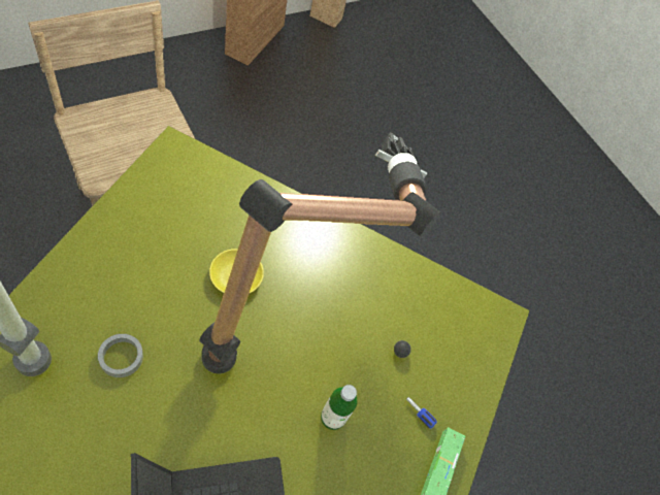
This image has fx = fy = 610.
Prompt: What's the camera's distance to the screwdriver near (424, 415) in feet?
Response: 4.6

Prompt: At what distance from the camera does the spot at (339, 402) appear in feet?
Response: 4.1

Prompt: Work out how far the spot at (32, 342) is from the camera's viewpoint. Answer in feet.
Response: 4.1

Prompt: Estimate how far the bottle near (339, 407) lies from the screwdriver near (424, 415) in the physical scene. Answer in feet.
Response: 0.8

